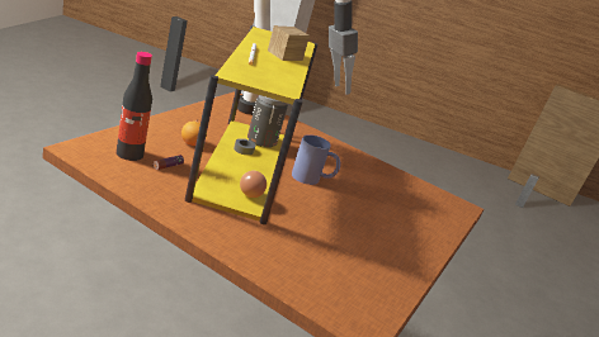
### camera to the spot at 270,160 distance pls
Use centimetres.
135.4

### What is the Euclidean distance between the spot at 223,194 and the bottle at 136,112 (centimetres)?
24.8

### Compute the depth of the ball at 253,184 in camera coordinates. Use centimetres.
114.2

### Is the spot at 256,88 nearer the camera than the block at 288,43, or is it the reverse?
spot at 256,88

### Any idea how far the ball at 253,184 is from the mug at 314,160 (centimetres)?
20.2

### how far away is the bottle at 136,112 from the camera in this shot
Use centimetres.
114.2

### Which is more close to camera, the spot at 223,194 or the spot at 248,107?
spot at 223,194

